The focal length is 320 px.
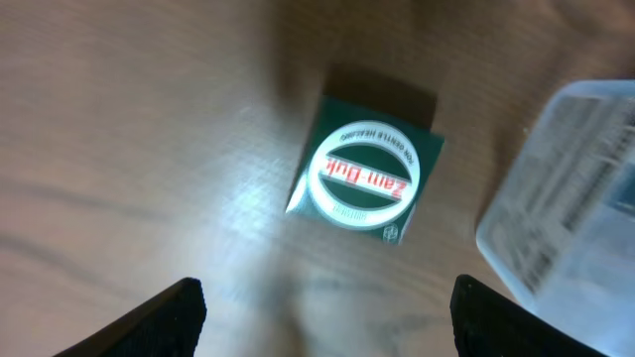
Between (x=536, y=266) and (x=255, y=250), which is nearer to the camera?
(x=536, y=266)

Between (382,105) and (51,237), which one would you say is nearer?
(382,105)

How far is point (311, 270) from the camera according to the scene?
0.210 m

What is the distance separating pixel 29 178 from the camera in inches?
7.26

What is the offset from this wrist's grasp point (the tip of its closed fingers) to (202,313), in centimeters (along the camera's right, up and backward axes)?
(-3.4, -0.7, -0.1)

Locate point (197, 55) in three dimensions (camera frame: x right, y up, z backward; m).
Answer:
(-0.062, 0.064, -0.164)

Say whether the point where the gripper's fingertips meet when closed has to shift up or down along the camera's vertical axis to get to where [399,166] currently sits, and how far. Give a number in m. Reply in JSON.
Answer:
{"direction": "up", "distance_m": 0.040}

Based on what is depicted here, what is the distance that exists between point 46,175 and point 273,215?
0.133 metres

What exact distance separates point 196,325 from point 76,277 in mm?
172

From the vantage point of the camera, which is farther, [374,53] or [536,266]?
[374,53]

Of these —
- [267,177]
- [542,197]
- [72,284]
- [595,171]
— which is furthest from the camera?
[72,284]

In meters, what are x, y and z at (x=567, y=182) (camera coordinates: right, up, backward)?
(0.110, -0.002, -0.142)

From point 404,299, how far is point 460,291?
14.2 cm

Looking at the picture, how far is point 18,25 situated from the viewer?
157mm

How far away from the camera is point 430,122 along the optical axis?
0.586ft

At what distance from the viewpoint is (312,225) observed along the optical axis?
0.199 meters

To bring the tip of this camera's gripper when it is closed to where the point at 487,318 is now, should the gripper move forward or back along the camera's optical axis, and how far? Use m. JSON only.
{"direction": "back", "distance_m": 0.021}

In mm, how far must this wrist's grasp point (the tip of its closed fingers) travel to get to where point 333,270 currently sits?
118

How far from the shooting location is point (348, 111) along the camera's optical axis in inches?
5.98

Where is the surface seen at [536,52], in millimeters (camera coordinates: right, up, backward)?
(113, 67, -167)

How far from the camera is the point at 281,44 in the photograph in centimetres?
16.3

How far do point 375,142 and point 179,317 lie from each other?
0.111 metres

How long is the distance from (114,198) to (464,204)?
211 mm

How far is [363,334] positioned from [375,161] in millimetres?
140

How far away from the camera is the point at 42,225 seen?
7.68 inches

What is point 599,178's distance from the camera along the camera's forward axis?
12.8 centimetres

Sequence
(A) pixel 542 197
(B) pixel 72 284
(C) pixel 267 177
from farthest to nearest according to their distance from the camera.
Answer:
(B) pixel 72 284 → (C) pixel 267 177 → (A) pixel 542 197
